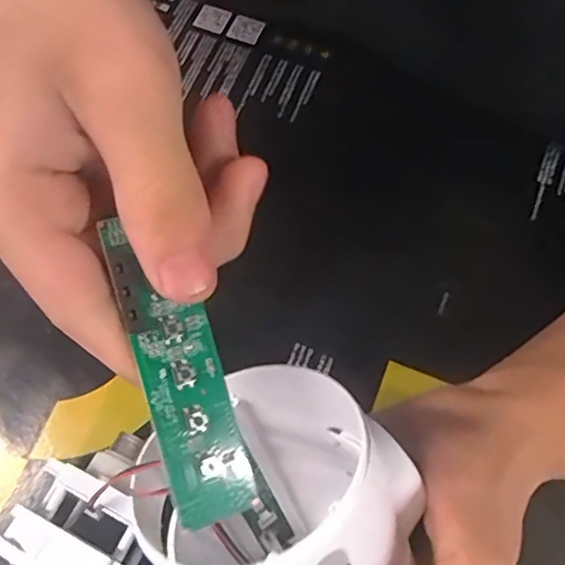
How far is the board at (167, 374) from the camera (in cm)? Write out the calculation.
Edges: (113, 217), (201, 529)
Actual span ≈ 8.2 cm
Apparent span = √((201 - 113)² + (529 - 217)²) = 324 px
Focal length ≈ 570 px
Depth = focal length · actual span / apparent span = 570 · 8.2 / 324 = 14.4 cm
